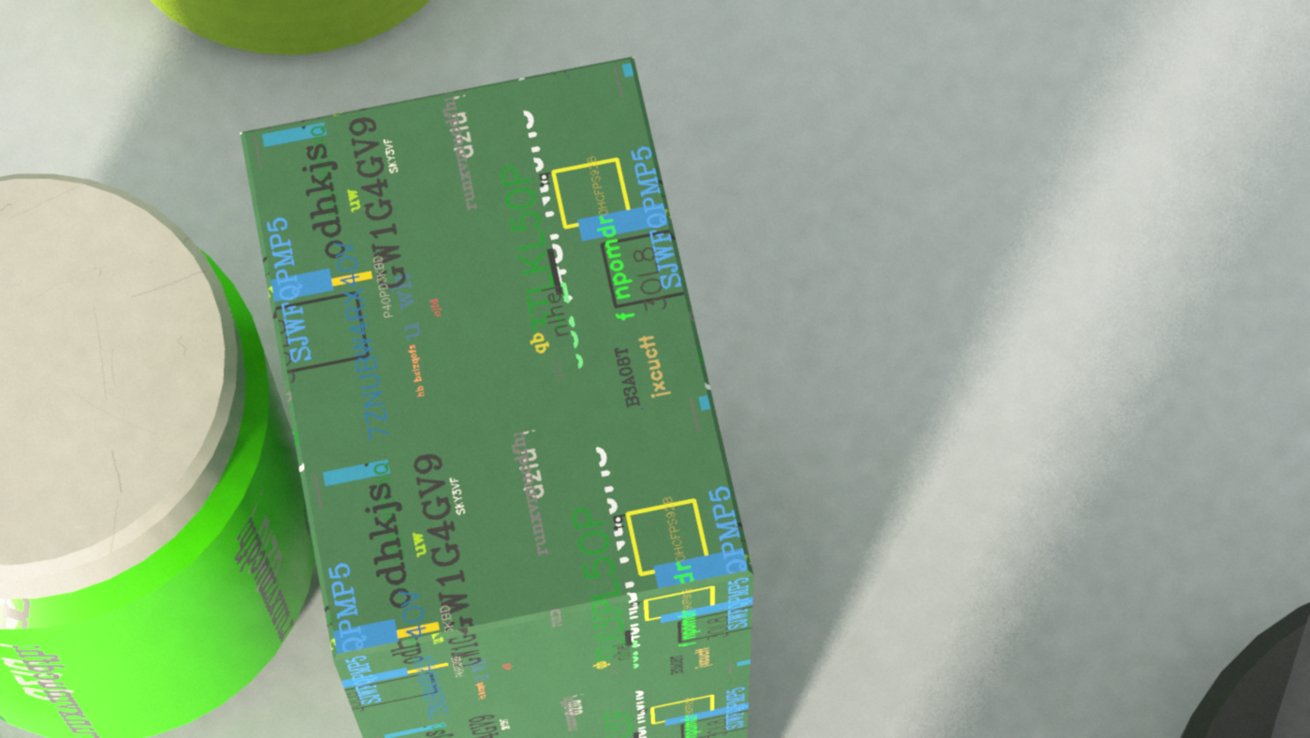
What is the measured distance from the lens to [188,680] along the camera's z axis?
62.5 cm

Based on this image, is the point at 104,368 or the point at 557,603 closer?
the point at 557,603

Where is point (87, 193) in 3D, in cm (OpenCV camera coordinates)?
(-10.5, -3.2, 58.4)

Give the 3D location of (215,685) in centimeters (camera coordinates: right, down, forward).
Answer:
(-8.8, 6.4, 63.6)

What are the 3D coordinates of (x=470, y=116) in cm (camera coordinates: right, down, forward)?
(-3.1, -4.2, 53.2)

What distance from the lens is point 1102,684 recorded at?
2.142 feet

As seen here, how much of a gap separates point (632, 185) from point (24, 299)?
12.3 centimetres

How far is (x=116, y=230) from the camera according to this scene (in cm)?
58.1

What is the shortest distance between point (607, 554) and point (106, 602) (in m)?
0.12

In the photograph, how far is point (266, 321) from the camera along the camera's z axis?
686mm

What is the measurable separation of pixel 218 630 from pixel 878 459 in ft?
0.48

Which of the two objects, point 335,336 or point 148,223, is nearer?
point 335,336

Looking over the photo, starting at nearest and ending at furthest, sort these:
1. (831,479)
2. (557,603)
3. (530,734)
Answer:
(557,603)
(530,734)
(831,479)

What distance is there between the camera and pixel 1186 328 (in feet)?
2.24

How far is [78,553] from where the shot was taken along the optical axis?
0.56 meters

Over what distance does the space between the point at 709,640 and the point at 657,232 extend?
69 millimetres

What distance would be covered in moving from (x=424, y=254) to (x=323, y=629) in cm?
15.9

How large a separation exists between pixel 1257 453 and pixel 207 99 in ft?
0.80

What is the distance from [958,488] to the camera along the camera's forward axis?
66.9 centimetres

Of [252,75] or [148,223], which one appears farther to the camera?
[252,75]

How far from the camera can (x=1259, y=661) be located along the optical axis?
2.027ft

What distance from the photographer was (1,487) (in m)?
0.56

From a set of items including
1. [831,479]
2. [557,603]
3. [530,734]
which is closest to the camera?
[557,603]
